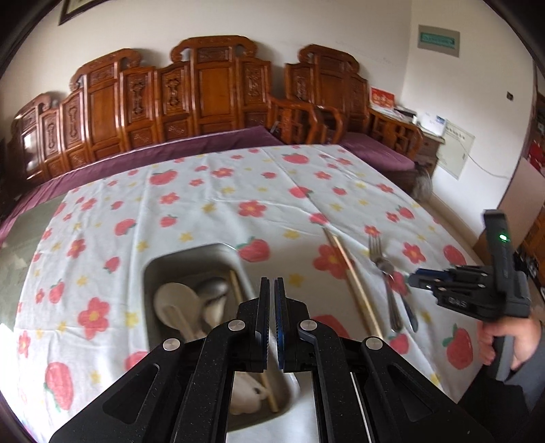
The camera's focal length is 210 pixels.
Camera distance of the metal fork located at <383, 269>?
Close to 31.1 cm.

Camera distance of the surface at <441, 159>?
Close to 128.9 cm.

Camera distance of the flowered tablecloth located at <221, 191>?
Close to 44.6 cm.

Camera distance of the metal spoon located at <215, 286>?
Close to 26.8 cm.

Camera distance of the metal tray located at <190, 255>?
Close to 25.1 cm.

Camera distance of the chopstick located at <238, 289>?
Close to 26.8 cm.

